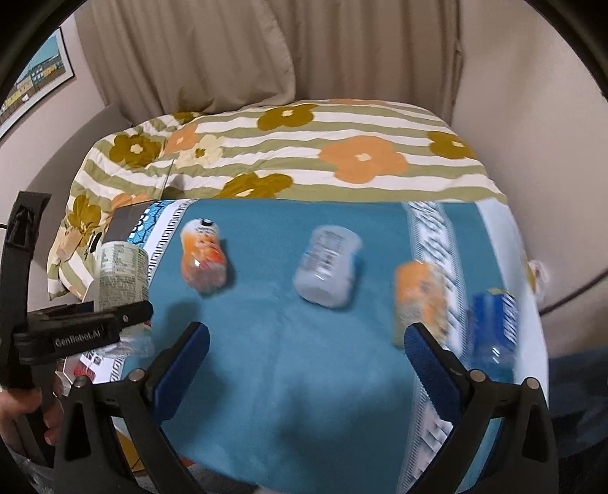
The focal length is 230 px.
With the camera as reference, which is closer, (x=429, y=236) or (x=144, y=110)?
(x=429, y=236)

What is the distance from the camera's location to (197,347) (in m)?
0.093

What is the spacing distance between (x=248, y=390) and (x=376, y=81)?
4.749 feet

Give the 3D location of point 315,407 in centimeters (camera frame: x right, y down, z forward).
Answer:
(1.1, 15.6, 21.0)

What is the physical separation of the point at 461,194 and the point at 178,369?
71.9cm

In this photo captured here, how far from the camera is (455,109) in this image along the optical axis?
902 millimetres

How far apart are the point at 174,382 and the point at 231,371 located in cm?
19.2

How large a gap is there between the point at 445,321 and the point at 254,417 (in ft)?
0.732

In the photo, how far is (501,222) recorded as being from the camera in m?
0.275

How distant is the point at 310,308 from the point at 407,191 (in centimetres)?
50.7

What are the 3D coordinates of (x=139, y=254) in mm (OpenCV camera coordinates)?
(-158, -5, 183)

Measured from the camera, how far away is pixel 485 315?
0.187 meters

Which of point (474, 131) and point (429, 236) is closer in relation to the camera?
point (429, 236)

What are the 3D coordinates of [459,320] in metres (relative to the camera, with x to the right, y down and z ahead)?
(0.192, 0.076, 0.236)

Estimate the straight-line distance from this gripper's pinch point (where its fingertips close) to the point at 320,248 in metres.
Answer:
0.128

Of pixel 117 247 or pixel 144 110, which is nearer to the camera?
pixel 117 247

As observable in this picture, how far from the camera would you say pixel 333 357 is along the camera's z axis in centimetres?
23.8

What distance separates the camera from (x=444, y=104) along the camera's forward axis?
92.2cm

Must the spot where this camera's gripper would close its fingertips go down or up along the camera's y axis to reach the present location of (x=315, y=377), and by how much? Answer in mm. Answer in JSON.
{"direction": "down", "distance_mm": 91}

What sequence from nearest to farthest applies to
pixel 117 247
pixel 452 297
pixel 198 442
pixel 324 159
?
pixel 117 247
pixel 198 442
pixel 452 297
pixel 324 159

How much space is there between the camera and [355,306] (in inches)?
10.50

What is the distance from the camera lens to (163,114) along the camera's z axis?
1.130 m

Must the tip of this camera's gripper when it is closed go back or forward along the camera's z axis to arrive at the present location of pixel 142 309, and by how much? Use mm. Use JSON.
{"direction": "forward", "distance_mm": 25}

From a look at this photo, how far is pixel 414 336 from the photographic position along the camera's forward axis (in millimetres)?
99

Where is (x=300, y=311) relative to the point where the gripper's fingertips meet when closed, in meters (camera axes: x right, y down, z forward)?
(-0.007, 0.025, 0.142)

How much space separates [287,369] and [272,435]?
0.080 meters

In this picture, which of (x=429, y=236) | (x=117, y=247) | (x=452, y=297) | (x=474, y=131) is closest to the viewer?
(x=117, y=247)
